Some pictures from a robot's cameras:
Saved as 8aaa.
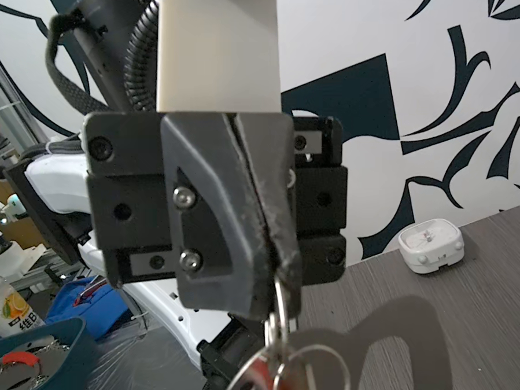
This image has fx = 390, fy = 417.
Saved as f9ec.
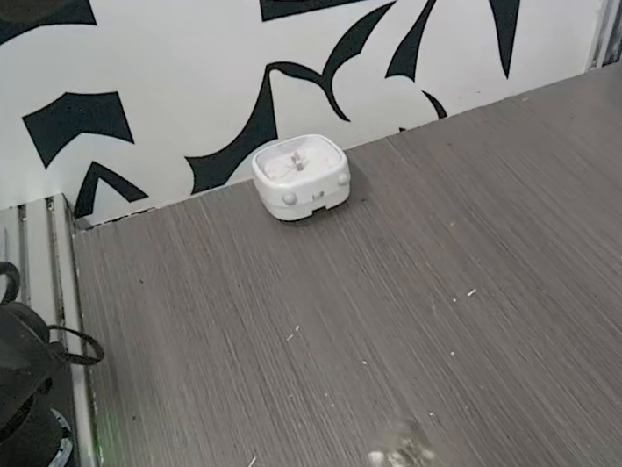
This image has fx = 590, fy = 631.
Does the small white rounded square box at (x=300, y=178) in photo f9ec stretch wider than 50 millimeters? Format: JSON {"value": true}
